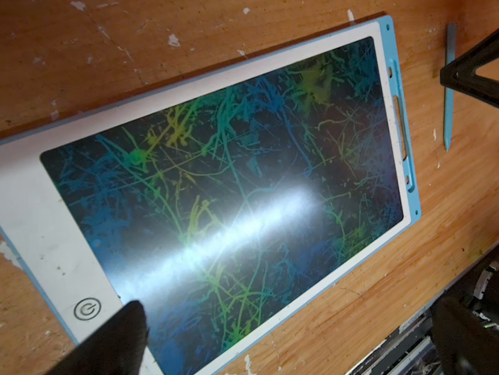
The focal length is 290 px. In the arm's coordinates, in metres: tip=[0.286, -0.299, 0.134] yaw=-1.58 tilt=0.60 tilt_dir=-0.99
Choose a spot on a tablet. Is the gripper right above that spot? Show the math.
Tablet: at (205, 199)
Spot straight below the gripper: (205, 213)
Offset right in the picture ≈ 0.001 m
Offset up in the picture ≈ 0.009 m
Picture right, in the arm's axes = (cos(yaw), sin(yaw)) = (cos(-1.58), sin(-1.58)) = (-0.009, -1.000)
Picture up, in the arm's axes = (-sin(yaw), cos(yaw)) = (1.000, -0.009)
Move = offset right · picture right + offset up · picture up = 0.001 · (-0.009, -1.000) + 0.009 · (1.000, -0.009) = (0.009, -0.001) m
Target = tip + move = (0.286, -0.299) + (0.009, -0.001) = (0.295, -0.300) m
Length of the move = √(0.009² + (-0.001)²) = 0.009 m
Lined up (within 0.02 m)? 0.009 < 0.02, so yes
